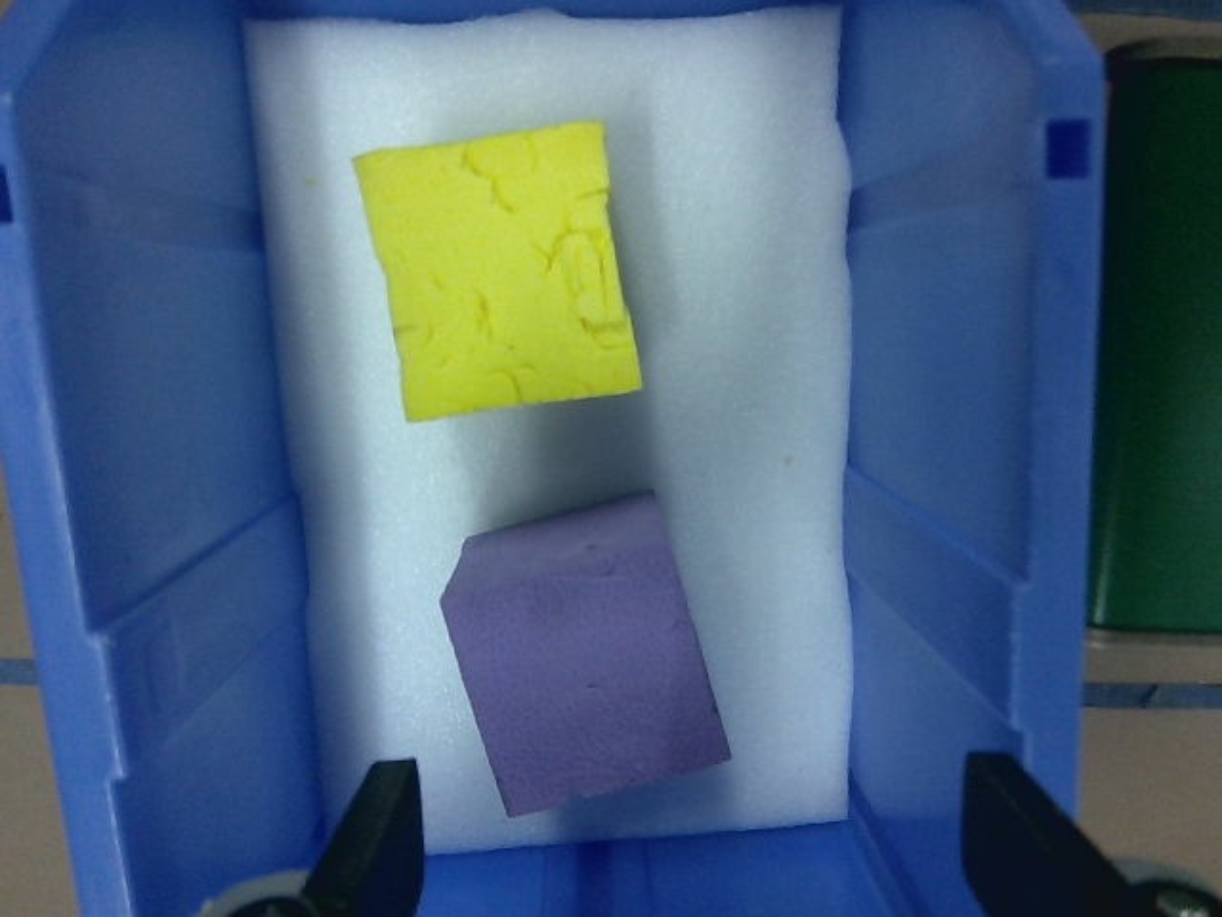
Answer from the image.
Does the purple block at (575, 640) measure less than 4 centimeters in width? Write 1 for yes and 0 for no. 0
With the gripper fingers opening to 3 centimeters, is the yellow block at (489, 228) narrow enough to fit between them? Write 1 for yes and 0 for no. 0
what move in the camera's directions, left/right, up/down and forward/back, gets the yellow block at (489, 228) to where the purple block at (575, 640) is? I need it in cm. No need to be exact. right: 2; down: 10; forward: 2
